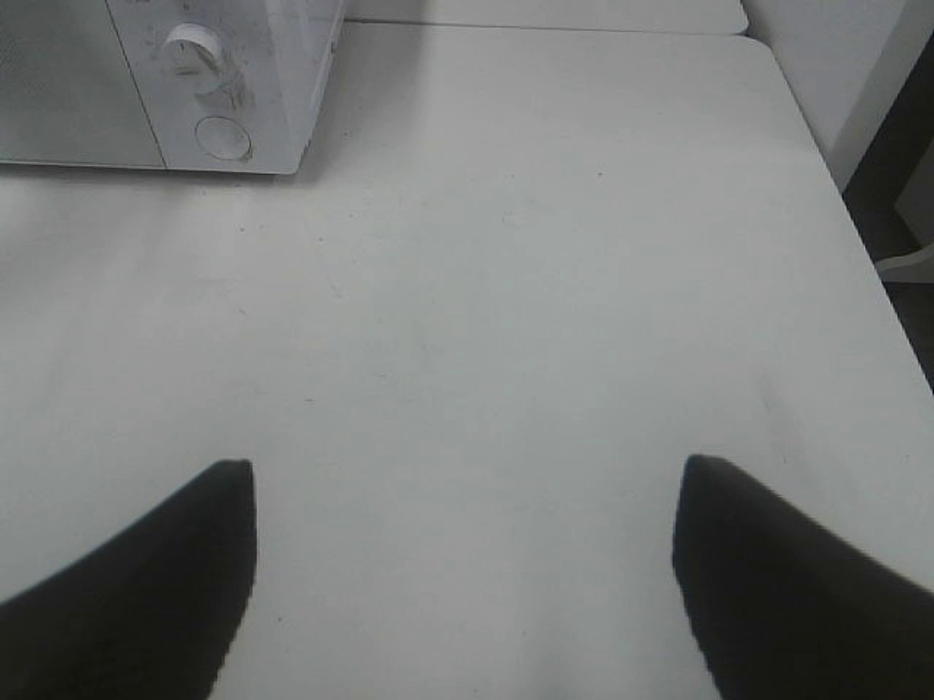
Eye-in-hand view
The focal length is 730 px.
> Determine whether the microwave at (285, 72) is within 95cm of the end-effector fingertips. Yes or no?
Yes
